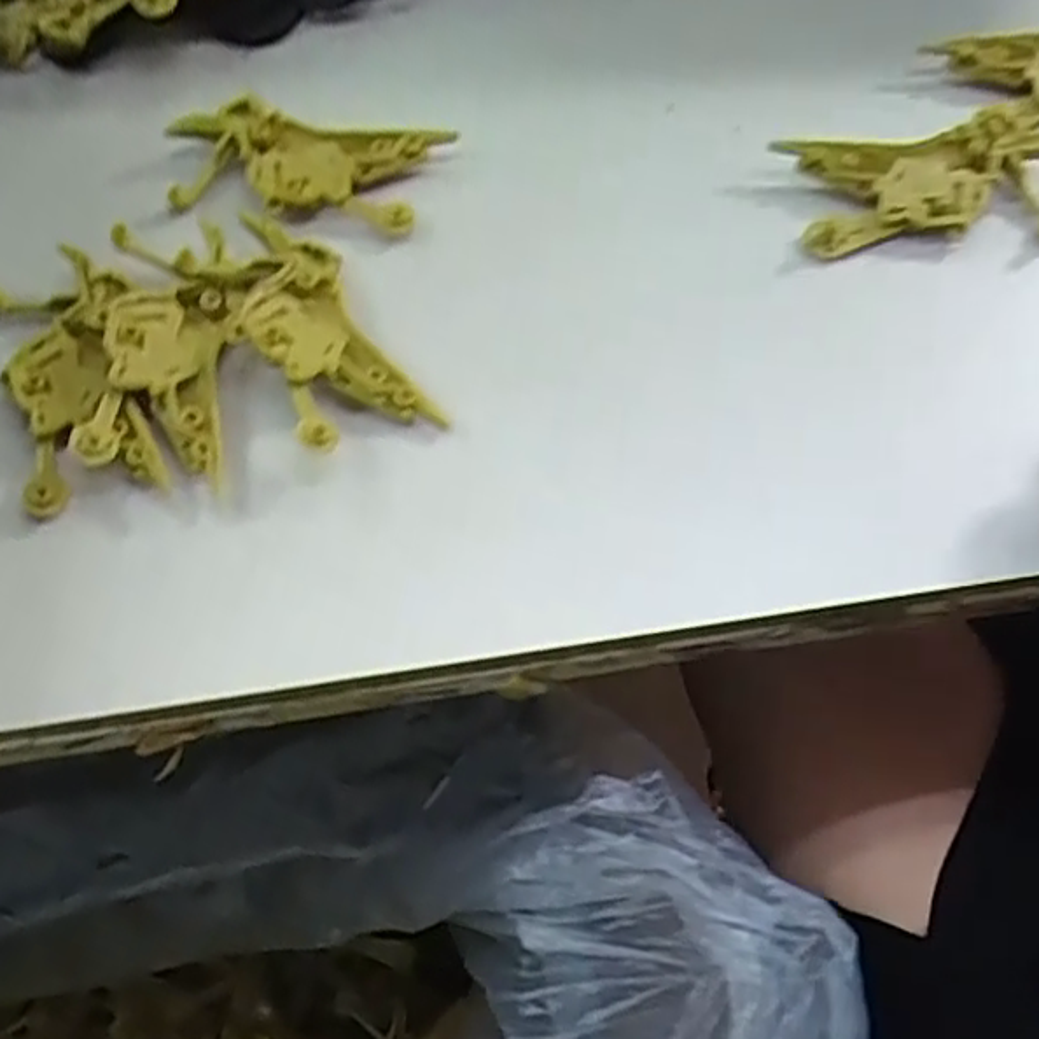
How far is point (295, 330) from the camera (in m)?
0.33
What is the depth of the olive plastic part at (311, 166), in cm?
38.1
